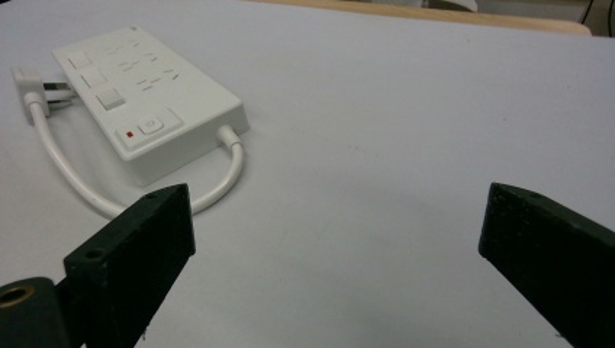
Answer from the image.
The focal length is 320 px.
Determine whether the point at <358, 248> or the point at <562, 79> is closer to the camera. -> The point at <358, 248>
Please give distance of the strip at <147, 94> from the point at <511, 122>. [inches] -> 10.5 inches
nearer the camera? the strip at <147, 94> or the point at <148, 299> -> The point at <148, 299>
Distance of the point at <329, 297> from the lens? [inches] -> 5.8 inches
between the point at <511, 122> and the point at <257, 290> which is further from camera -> The point at <511, 122>
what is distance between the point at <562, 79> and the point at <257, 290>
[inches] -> 11.6 inches
